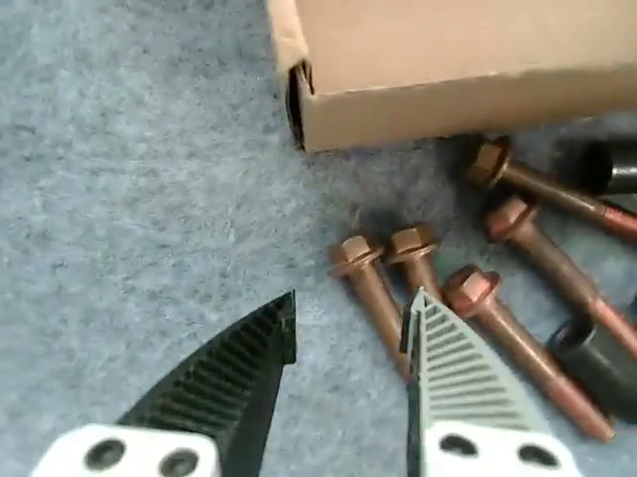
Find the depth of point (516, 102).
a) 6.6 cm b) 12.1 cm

b)

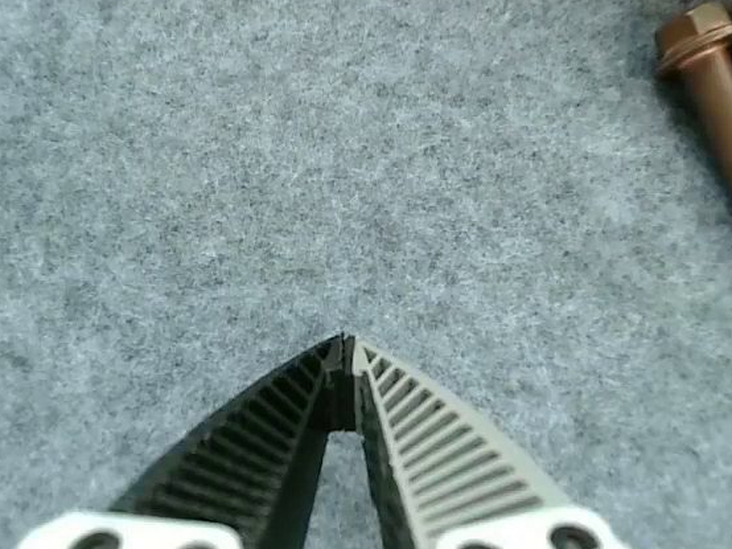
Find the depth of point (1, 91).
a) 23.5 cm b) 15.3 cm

b)

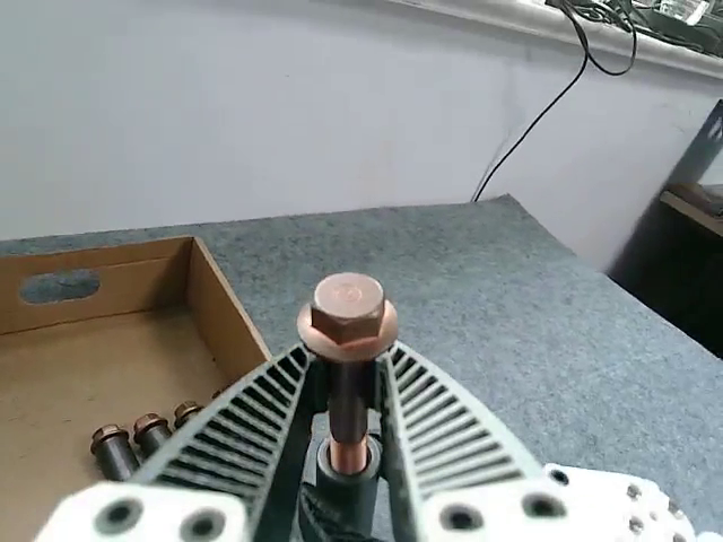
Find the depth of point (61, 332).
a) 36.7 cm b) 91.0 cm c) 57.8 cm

a)

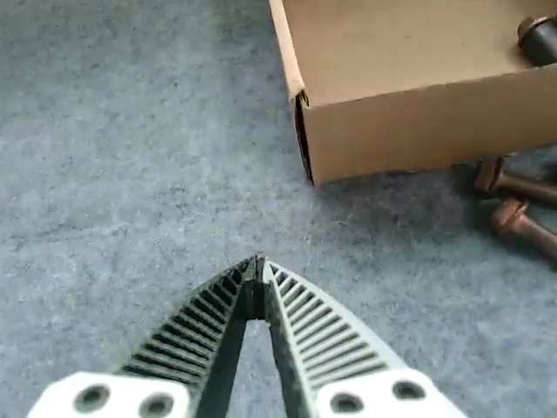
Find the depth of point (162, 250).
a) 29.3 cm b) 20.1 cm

b)

